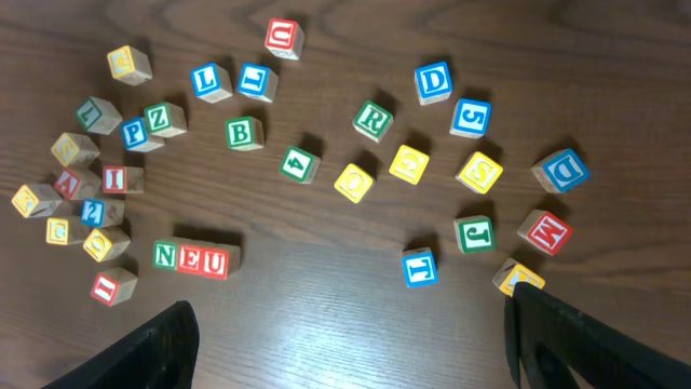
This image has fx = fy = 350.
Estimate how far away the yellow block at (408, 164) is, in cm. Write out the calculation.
True size ≈ 3.0 cm
Opposite edges: (402, 178), (416, 150)
Size in pixels = √((416 − 402)² + (178 − 150)²) = 31 px
Depth = focal length × true size / size in pixels = 350 × 3.0 / 31 = 33.9 cm
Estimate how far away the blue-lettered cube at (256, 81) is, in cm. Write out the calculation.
True size ≈ 3.9 cm
Opposite edges: (240, 78), (277, 87)
Size in pixels = √((277 − 240)² + (87 − 78)²) = 38 px
Depth = focal length × true size / size in pixels = 350 × 3.9 / 38 = 35.9 cm
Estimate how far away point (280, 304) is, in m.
0.396
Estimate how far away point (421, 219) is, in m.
0.367
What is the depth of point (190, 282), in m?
0.416
